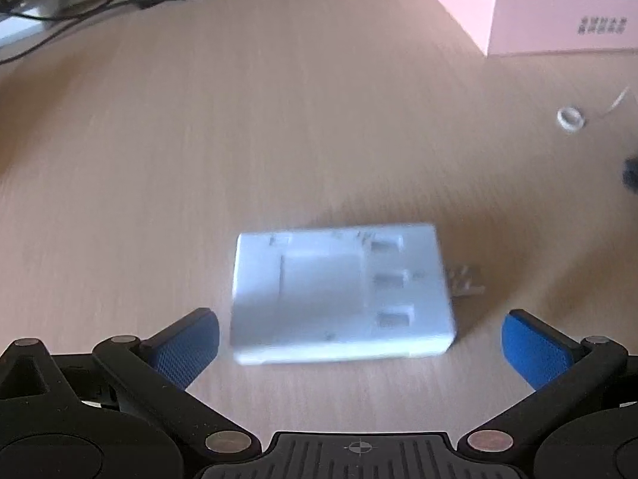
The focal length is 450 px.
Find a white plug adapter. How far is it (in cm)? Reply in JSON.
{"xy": [339, 293], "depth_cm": 15.6}
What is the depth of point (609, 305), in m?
0.17
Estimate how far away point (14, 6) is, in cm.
32.1
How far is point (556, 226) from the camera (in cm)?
19.5
